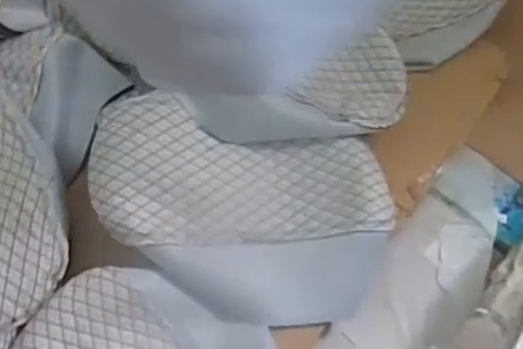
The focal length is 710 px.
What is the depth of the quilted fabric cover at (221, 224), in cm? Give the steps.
Edge pixels: (86, 172), (389, 243)
Actual size ≈ 30.3 cm
Apparent size = √((389 - 86)² + (243 - 172)²) = 311 px
Distance from the camera = focal length × actual size / apparent size = 710 × 30.3 / 311 = 69.2 cm
